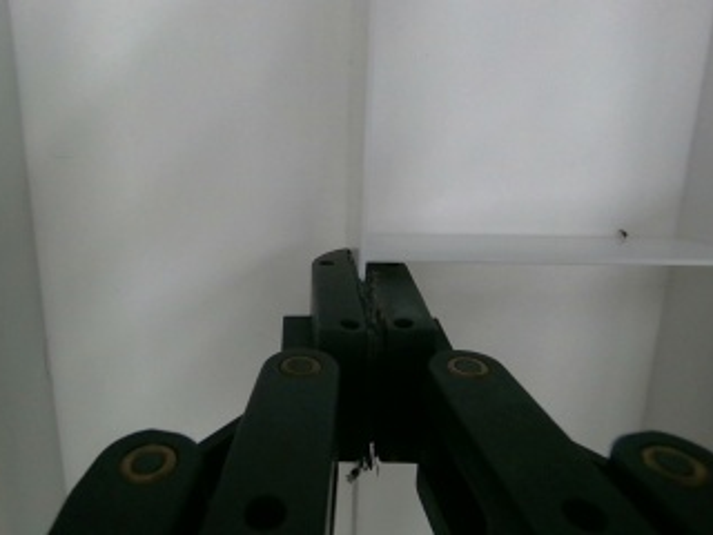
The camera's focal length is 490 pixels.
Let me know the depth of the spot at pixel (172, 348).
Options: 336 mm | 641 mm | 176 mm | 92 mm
176 mm

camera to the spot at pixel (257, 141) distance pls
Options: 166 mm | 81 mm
166 mm

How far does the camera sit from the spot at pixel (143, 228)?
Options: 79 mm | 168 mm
168 mm

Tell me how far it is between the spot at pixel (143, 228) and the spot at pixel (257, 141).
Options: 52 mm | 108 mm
52 mm

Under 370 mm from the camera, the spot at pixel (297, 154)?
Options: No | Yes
Yes

